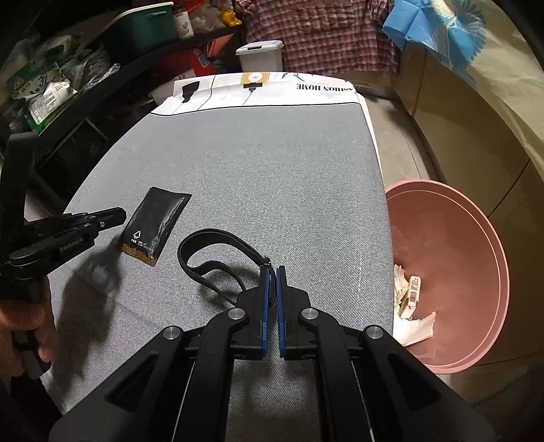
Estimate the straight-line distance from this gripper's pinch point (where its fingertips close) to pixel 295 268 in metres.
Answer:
0.028

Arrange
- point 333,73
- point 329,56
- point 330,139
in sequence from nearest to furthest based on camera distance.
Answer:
point 330,139 → point 329,56 → point 333,73

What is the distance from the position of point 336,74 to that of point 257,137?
1056 mm

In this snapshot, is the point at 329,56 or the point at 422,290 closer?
the point at 422,290

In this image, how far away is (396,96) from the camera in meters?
0.864

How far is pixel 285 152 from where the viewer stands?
231 millimetres

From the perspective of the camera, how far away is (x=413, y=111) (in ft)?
2.112

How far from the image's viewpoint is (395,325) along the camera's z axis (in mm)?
306

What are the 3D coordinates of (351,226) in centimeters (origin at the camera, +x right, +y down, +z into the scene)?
(6.4, 0.3, 16.1)

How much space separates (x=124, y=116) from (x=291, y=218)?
658 mm

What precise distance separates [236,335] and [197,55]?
3.133 feet

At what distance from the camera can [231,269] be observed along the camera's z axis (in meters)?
0.157

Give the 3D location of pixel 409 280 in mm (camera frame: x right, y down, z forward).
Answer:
(285, 119, 353)

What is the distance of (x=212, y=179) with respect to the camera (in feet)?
0.734

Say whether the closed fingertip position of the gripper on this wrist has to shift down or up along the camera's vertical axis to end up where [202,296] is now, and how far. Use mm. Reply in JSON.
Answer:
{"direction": "down", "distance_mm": 22}

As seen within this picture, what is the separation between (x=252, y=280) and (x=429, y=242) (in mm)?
328

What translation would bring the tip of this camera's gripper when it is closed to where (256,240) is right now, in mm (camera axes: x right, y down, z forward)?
(-14, -22, 43)

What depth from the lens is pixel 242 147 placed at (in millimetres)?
252

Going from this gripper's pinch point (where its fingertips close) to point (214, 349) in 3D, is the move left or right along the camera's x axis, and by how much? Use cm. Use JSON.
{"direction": "left", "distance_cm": 2.0}

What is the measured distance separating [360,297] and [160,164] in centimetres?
29.1

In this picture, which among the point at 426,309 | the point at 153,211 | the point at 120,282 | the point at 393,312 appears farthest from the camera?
the point at 426,309

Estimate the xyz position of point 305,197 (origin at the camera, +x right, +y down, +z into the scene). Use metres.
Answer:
(0.030, -0.024, 0.188)

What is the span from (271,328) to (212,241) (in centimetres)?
7.2

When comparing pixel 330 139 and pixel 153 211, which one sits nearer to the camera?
pixel 153 211

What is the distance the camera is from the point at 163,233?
0.622 ft

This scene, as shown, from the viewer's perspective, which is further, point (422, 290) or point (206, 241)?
point (422, 290)

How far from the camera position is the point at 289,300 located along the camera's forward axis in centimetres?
9.0
